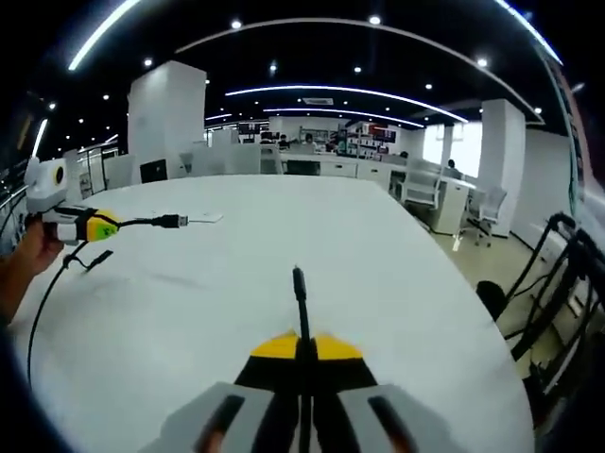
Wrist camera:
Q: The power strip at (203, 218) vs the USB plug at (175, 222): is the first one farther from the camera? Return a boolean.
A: True
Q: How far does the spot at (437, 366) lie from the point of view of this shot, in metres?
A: Depth: 0.116 metres.
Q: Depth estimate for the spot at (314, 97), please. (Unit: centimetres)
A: Looks like 496.8 centimetres.
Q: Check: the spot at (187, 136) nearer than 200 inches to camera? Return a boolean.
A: True
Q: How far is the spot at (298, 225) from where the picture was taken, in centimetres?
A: Around 37.2 centimetres.
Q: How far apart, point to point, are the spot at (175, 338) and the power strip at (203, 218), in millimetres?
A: About 304 millimetres, straight-line.
